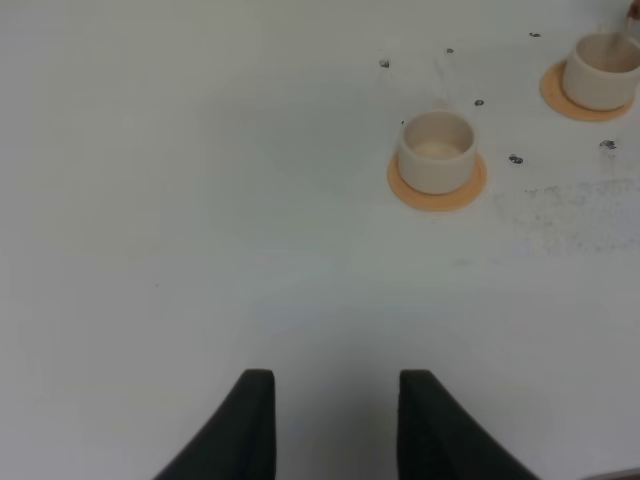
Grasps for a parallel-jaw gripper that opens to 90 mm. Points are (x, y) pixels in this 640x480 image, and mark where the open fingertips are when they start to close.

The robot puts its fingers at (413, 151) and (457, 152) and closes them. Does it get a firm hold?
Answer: No

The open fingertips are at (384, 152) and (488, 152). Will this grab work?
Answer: Yes

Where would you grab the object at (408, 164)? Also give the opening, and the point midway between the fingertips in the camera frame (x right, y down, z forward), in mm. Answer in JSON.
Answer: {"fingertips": [[383, 160], [490, 167]], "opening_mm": 77, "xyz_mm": [80, -58, 440]}

